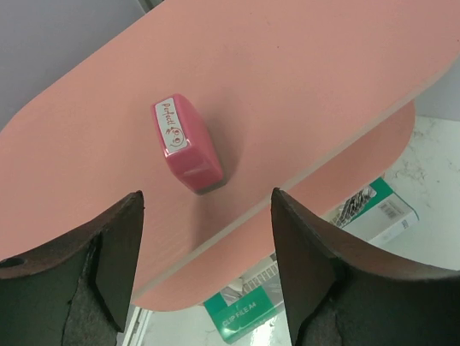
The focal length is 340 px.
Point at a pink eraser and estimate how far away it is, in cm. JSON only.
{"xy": [185, 139], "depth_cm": 15.8}
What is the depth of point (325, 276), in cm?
8.0
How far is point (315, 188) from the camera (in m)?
0.345
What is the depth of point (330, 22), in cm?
21.7
